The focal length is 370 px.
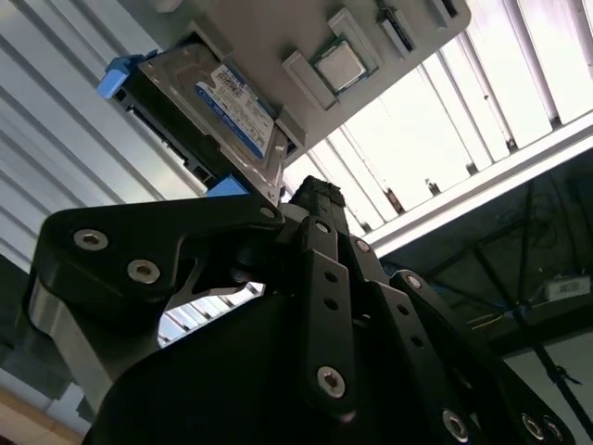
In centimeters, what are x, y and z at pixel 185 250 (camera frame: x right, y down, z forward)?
(-2.8, 0.8, 9.3)

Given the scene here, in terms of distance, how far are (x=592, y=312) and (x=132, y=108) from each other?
1.88m

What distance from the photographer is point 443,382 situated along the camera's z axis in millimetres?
77

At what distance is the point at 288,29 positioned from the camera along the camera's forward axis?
293 millimetres

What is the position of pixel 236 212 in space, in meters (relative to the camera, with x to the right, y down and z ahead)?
(-0.017, -0.002, 0.108)

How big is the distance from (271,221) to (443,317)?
59 millimetres

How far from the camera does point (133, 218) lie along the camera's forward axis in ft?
0.28

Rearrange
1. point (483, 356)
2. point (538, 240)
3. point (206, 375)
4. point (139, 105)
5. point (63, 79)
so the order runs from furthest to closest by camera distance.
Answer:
point (538, 240), point (63, 79), point (139, 105), point (483, 356), point (206, 375)

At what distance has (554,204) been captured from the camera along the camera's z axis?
125.9 cm

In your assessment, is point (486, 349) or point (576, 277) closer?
point (486, 349)

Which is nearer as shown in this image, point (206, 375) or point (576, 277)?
point (206, 375)

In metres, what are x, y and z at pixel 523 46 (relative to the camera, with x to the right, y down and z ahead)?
(0.190, -0.144, 0.301)

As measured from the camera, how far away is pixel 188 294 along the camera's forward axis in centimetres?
9.8

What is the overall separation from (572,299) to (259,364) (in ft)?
6.02

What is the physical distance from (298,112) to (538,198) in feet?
4.10

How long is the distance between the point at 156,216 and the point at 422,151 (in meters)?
0.31

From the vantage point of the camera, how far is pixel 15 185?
38.8 cm

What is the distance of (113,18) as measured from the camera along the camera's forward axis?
0.30m

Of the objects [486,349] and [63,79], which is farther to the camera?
[63,79]

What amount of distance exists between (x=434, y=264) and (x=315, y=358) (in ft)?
4.76

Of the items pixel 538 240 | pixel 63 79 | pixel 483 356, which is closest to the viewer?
pixel 483 356

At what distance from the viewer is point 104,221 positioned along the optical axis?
82mm

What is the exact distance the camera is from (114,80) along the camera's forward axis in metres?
0.17
